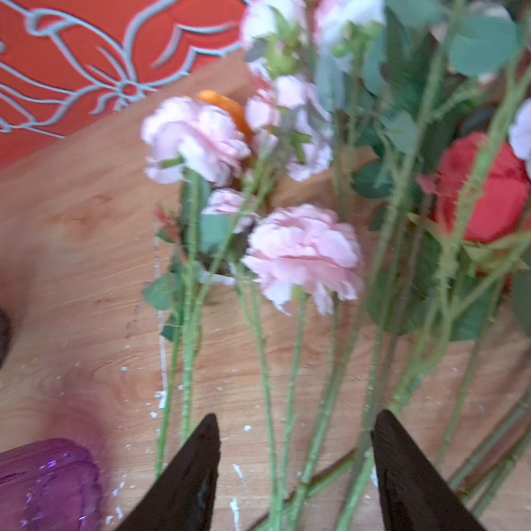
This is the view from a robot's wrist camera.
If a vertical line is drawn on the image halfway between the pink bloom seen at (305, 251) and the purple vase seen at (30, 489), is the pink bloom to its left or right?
right
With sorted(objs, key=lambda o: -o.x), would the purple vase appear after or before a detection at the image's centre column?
after
